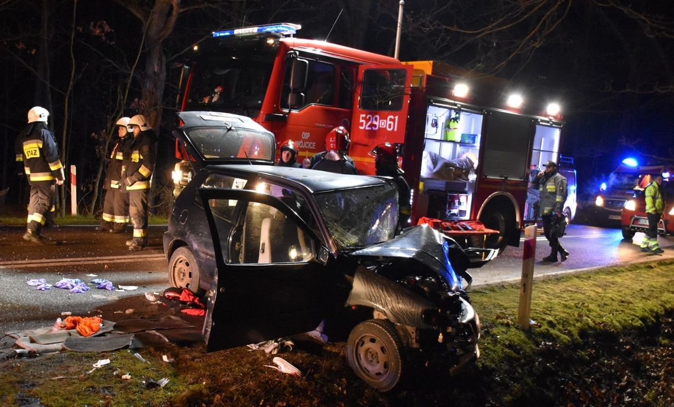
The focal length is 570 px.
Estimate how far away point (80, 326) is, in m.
4.828
